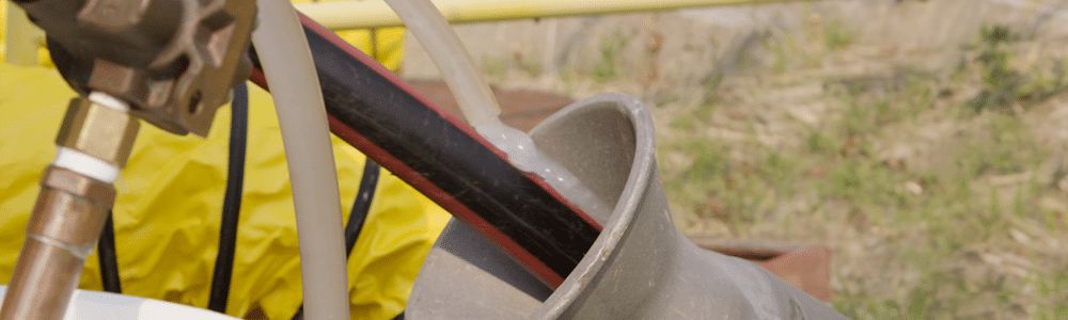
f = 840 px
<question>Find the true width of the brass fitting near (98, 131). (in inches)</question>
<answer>Approx. 1.3in</answer>
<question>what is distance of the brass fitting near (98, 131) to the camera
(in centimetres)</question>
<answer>Approx. 37.5cm</answer>
